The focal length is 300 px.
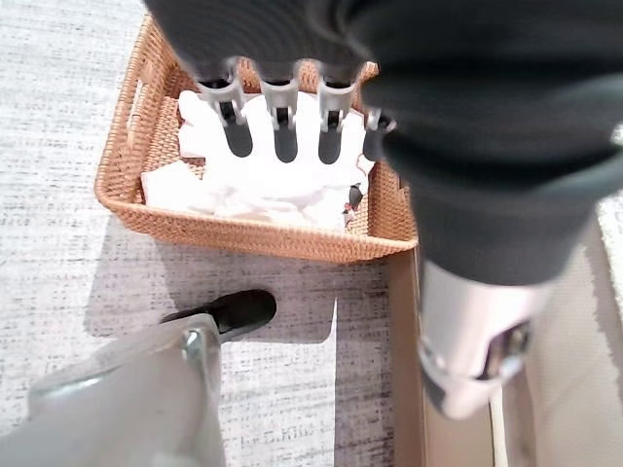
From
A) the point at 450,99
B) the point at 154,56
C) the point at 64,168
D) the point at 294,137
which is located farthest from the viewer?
the point at 64,168

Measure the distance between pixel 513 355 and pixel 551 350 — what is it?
1.067 feet

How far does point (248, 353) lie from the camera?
548 millimetres

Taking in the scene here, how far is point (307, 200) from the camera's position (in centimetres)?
42.5

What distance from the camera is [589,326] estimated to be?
0.303 meters

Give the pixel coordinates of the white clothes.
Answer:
[281,185]

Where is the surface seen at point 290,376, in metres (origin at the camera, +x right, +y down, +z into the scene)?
(-0.054, 0.232, 0.559)

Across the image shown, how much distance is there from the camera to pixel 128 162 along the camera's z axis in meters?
0.397

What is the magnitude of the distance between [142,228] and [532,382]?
533mm

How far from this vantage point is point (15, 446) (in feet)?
0.376

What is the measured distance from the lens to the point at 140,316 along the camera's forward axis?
518 millimetres

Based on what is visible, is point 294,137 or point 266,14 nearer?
point 266,14

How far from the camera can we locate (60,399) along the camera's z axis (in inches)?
6.15

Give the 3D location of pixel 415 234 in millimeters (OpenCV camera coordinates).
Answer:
(134, -21, 426)

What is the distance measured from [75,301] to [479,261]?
2.036 ft

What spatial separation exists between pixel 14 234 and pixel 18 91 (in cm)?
26.8

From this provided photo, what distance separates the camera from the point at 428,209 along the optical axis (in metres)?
0.071

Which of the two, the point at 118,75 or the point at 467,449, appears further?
the point at 118,75
